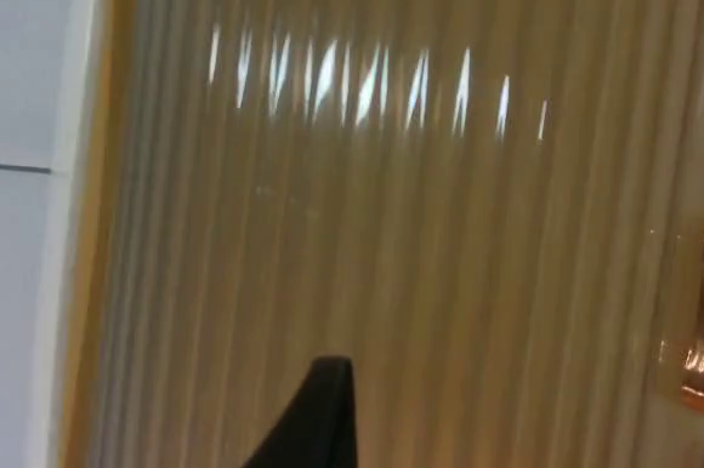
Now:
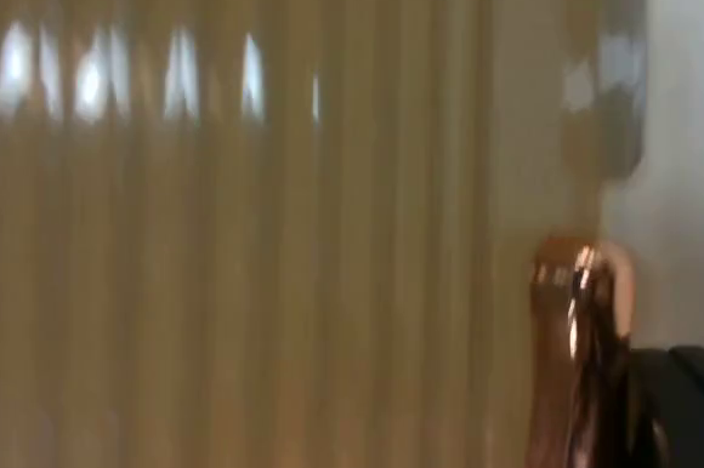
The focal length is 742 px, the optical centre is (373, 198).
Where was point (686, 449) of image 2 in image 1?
on the gripper
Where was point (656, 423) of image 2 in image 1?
on the gripper
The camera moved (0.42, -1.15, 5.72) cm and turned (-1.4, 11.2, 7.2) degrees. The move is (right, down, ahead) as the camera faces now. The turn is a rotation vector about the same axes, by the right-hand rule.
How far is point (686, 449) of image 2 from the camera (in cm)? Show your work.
Match in image 1: it moves with the camera, so can't triangulate
Depth ≈ 8.8 cm
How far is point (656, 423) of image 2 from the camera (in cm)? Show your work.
Match in image 1: it moves with the camera, so can't triangulate
Depth ≈ 9.7 cm
